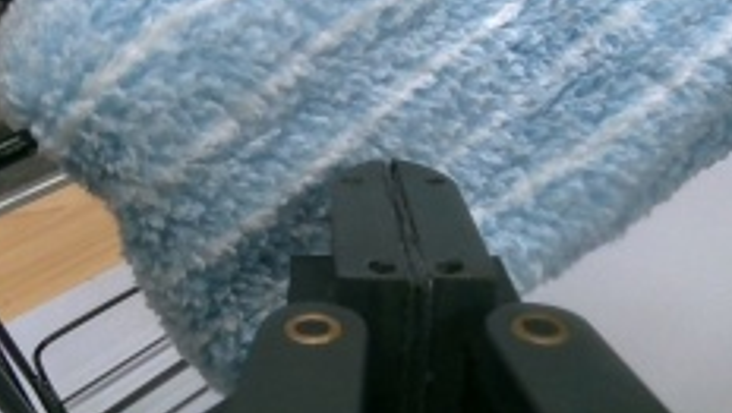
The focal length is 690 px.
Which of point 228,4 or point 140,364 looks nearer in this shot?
point 228,4

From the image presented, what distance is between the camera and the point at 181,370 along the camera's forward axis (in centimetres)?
35.8

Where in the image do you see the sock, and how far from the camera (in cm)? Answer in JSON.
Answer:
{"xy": [418, 70], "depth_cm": 11.6}

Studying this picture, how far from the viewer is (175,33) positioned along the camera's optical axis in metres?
0.097

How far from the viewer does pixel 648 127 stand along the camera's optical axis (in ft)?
0.431

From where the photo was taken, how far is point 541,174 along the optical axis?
12.1 cm

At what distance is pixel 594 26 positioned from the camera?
0.446 feet

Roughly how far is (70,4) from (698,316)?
1.303 feet

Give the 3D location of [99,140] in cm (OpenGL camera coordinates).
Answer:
(-3.7, 0.9, -9.1)

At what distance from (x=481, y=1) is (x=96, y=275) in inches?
13.13

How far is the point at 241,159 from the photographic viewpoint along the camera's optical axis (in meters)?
0.100

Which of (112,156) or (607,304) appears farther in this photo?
(607,304)

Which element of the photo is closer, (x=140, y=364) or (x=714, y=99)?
(x=714, y=99)

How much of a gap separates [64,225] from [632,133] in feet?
1.286

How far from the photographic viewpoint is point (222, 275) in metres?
0.100

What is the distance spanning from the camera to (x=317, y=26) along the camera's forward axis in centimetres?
10.9

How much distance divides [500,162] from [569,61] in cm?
2.8

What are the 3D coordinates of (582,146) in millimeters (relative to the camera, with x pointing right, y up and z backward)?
(39, 11, -126)
